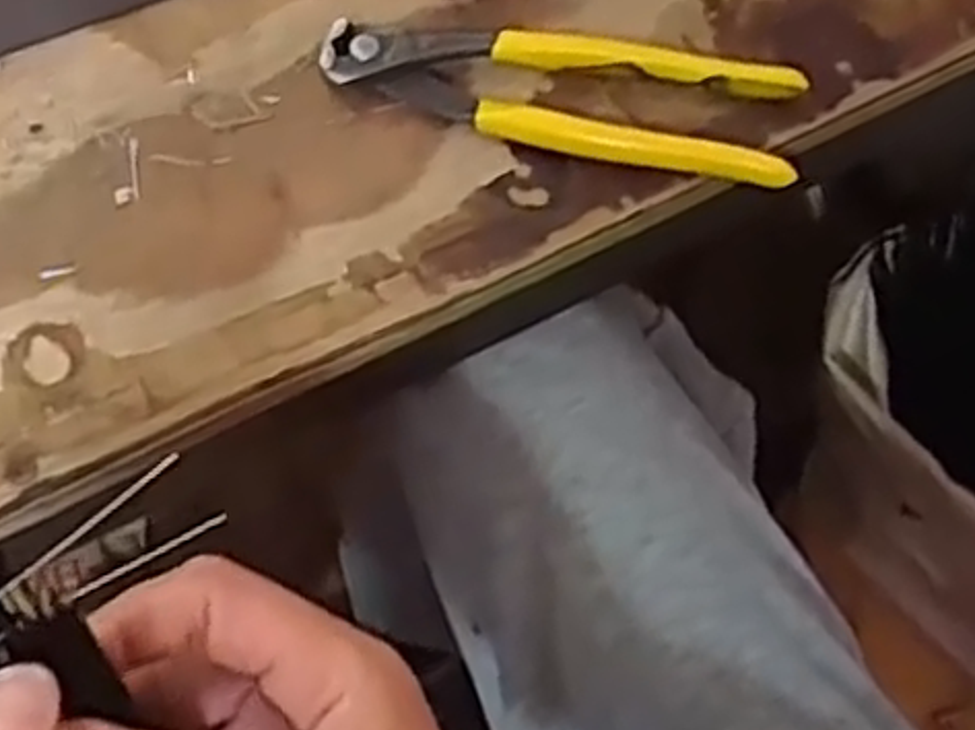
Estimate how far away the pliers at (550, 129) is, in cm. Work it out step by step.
Opposite edges: (336, 21), (803, 93)
Actual size across the view ≈ 16.6 cm
Size in the image = √((803 - 336)² + (93 - 21)²) = 473 px
Focal length ≈ 1270 px
Depth = focal length × actual size / size in the image = 1270 × 16.6 / 473 = 44.6 cm
